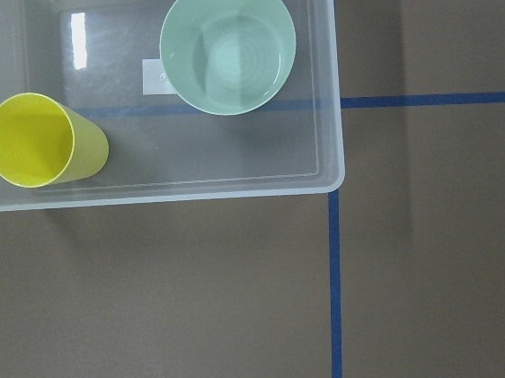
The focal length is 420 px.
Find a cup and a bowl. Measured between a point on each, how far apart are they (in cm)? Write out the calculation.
Cup: pixel (41, 144), depth ~ 39.6 cm
Bowl: pixel (229, 33), depth ~ 40.7 cm
Gap across the image ~ 20.8 cm
Depth gap = 40.7 - 39.6 = 1.1 cm
Straight-line distance = sqrt(gap across the image**2 + depth gap**2) = sqrt(20.8**2 + 1.1**2) = 20.8 cm
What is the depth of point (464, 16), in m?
0.39
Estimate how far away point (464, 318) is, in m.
0.40
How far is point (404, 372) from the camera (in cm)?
40.5
